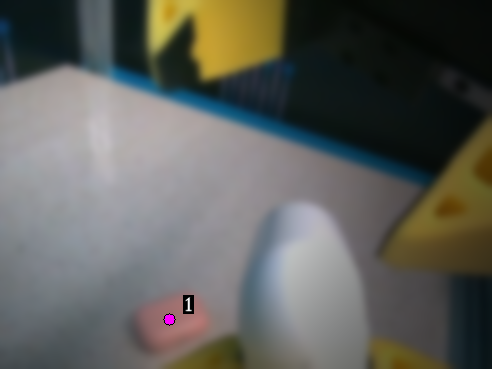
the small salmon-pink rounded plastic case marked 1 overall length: 6 cm.
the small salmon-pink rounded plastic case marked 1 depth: 37 cm.
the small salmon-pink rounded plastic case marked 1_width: 4 cm.
